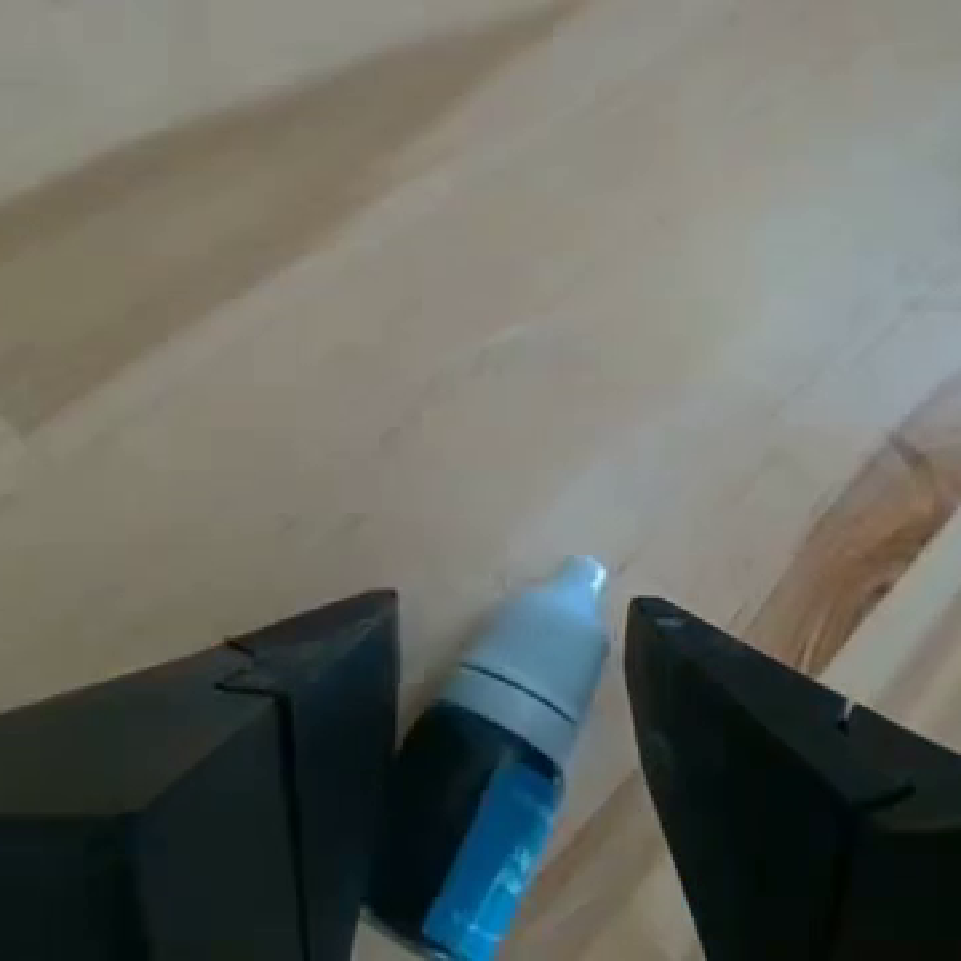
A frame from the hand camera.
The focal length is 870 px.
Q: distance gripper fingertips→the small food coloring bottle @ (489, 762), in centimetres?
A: 2.3 cm
